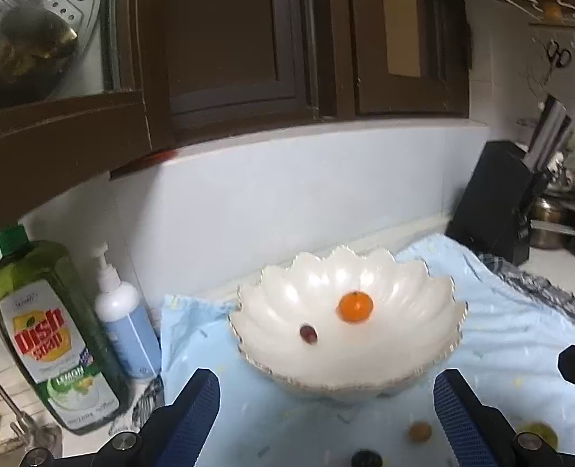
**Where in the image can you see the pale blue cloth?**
507,328

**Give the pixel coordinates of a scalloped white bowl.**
347,328

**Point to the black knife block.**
496,201

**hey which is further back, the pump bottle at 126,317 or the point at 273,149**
The farther one is the point at 273,149.

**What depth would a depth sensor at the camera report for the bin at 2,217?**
I can't see the bin here.

